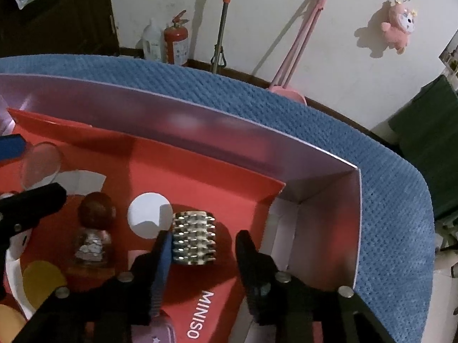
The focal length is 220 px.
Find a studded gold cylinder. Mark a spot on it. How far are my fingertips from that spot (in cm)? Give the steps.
Where the fingertips would meet: pixel (204, 241), depth ~ 12.9 cm
Studded gold cylinder: pixel (193, 227), depth ~ 12.2 cm
Forward = object depth - fingertip depth = 12.2 - 12.9 = -0.7 cm
Right of the fingertips ~ -0.6 cm
Down from the fingertips ~ -1.0 cm
Total distance = sqrt(forward**2 + right**2 + down**2) = sqrt((-0.7)**2 + (-0.6)**2 + (-1.0)**2) = 1.4 cm
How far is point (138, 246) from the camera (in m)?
0.136
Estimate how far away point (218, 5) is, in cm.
78.7
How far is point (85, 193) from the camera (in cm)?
14.6
